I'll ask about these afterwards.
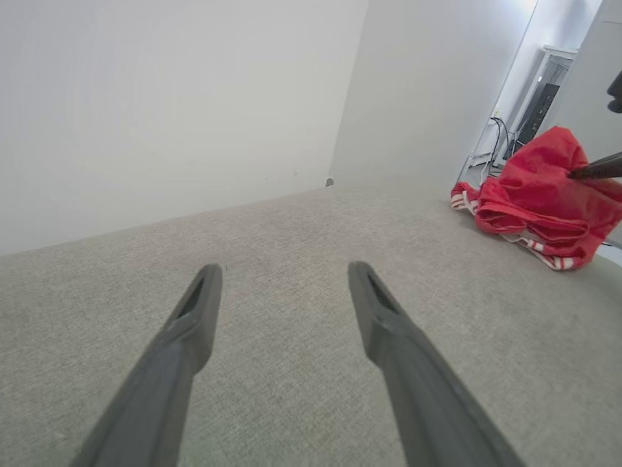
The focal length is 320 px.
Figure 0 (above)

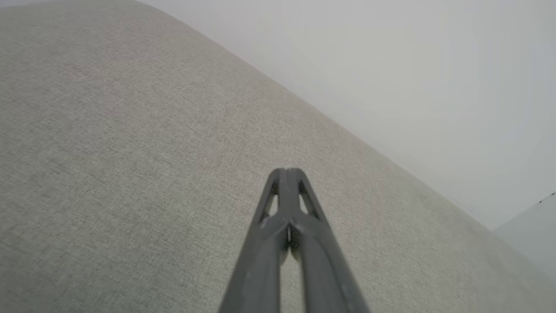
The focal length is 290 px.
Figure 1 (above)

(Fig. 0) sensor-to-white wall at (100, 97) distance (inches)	13.4
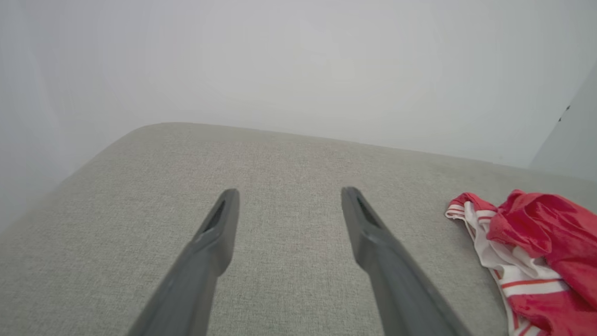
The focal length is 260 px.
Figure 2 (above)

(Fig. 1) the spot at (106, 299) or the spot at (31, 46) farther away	spot at (31, 46)
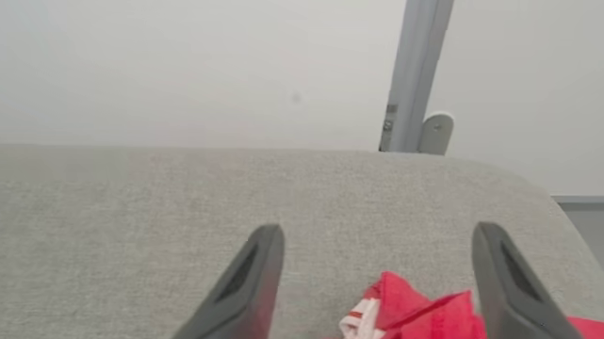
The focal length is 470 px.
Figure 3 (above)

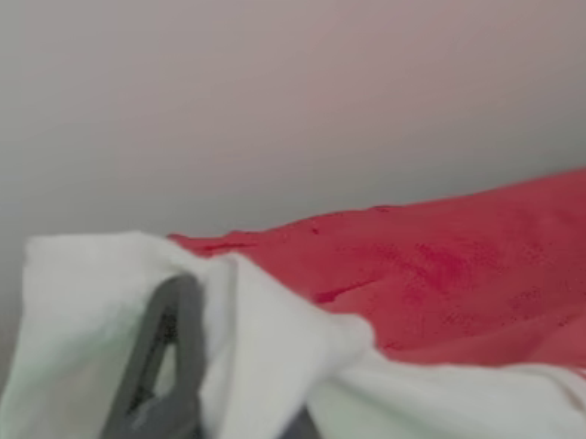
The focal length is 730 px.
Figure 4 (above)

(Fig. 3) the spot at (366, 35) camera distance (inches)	19.6
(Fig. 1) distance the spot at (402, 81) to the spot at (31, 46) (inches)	23.3
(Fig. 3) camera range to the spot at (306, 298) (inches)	11.5
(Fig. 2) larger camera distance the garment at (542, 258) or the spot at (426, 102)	spot at (426, 102)
